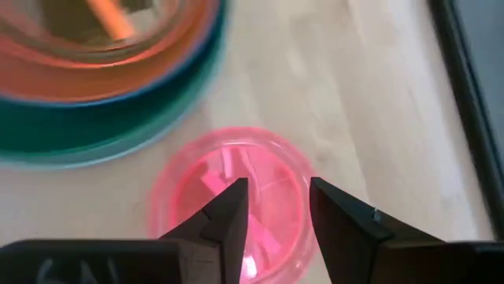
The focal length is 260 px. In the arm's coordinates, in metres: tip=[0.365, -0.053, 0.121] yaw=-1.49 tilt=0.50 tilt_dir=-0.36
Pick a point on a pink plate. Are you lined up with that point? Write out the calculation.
Pink plate: pixel (204, 189)
Spot straight below the gripper: (231, 176)
Offset right in the picture ~ -0.025 m
Offset up in the picture ~ -0.012 m
Picture right, in the arm's axes = (cos(yaw), sin(yaw)) = (cos(-1.49), sin(-1.49)) = (0.081, -0.997)
Picture up, in the arm's axes = (-sin(yaw), cos(yaw)) = (0.997, 0.081)
Move = offset right * picture right + offset up * picture up = -0.025 * (0.081, -0.997) + (-0.012) * (0.997, 0.081) = (-0.014, 0.024) m
Goal = tip + move = (0.365, -0.053) + (-0.014, 0.024) = (0.351, -0.029) m
Length of the move = sqrt((-0.014)**2 + 0.024**2) = 0.028 m
Lined up (within 0.02 m)? 0.028 >= 0.02, so no
